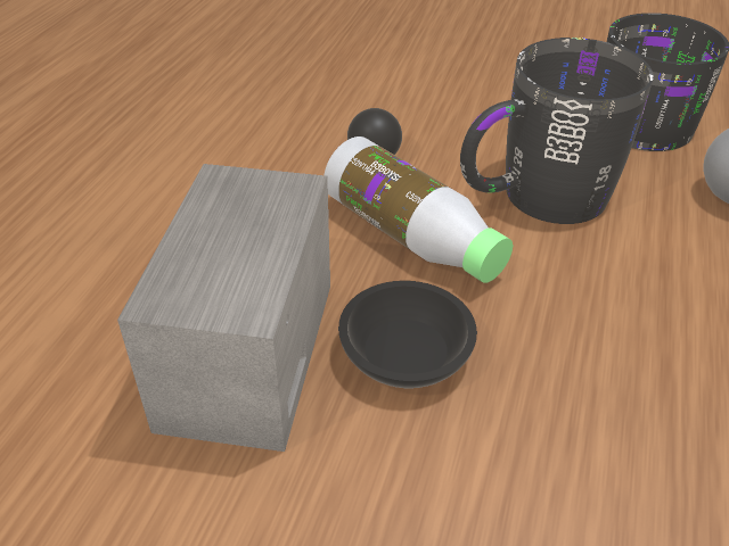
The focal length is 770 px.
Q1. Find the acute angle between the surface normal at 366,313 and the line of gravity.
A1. Around 60 deg

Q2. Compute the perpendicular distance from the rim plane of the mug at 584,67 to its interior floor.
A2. Around 94 millimeters

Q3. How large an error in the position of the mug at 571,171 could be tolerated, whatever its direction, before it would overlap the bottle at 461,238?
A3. Around 14 millimeters

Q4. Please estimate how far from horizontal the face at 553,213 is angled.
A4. Around 81 deg

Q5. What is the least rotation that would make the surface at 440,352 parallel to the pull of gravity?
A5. Around 90 deg

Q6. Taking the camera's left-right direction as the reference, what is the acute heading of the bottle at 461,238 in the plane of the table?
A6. Around 47 deg

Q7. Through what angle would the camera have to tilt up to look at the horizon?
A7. Around 42 deg

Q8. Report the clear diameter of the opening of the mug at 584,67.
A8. Around 79 millimeters

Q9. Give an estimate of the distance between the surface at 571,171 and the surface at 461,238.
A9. Around 90 millimeters

